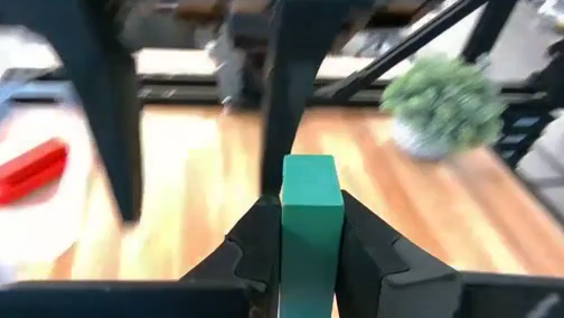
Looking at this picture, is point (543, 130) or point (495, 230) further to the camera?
point (543, 130)

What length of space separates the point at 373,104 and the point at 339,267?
0.576m

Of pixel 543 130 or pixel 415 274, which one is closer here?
pixel 415 274

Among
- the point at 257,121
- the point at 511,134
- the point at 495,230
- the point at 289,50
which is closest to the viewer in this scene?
the point at 289,50

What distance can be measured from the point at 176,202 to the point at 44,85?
0.286m

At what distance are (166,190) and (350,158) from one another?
25.9 cm

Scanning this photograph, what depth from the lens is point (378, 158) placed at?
0.534 m

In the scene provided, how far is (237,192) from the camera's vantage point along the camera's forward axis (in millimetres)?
444

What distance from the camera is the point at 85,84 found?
123 mm

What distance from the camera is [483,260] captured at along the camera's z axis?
1.386ft

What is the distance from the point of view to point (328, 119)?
59.2 cm

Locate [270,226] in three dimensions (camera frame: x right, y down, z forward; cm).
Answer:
(-0.3, 1.5, 8.1)

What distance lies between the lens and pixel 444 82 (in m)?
0.474

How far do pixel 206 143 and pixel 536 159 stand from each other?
2.217 metres

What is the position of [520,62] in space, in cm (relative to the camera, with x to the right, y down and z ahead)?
(164.9, -67.0, 251.1)

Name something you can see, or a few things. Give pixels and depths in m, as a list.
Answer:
- red block (22, 171): 0.379 m
- green block (310, 209): 0.083 m

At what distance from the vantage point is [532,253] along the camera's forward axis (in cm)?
44.1

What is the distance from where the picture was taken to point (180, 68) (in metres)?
0.630
